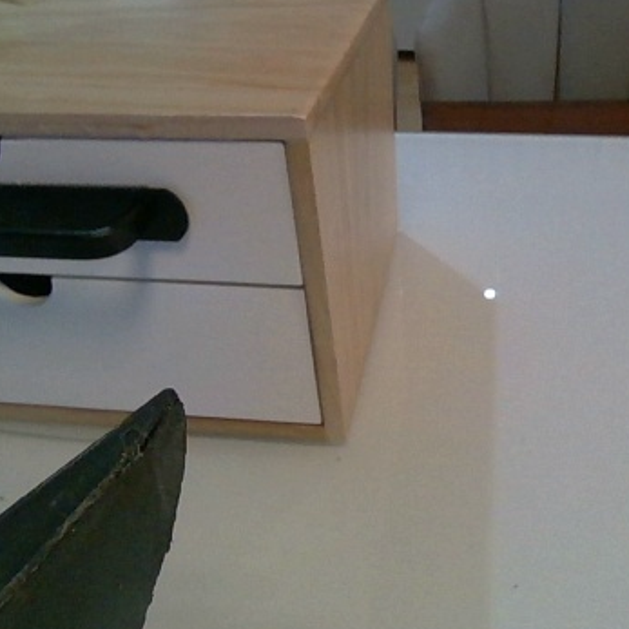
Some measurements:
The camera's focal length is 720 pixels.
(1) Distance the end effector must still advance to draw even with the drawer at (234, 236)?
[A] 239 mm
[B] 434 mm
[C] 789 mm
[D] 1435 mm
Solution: A
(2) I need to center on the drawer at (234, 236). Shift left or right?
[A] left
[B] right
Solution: A
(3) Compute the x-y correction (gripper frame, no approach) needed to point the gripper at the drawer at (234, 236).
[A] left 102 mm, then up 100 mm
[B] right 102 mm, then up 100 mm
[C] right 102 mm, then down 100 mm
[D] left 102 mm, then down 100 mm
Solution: D
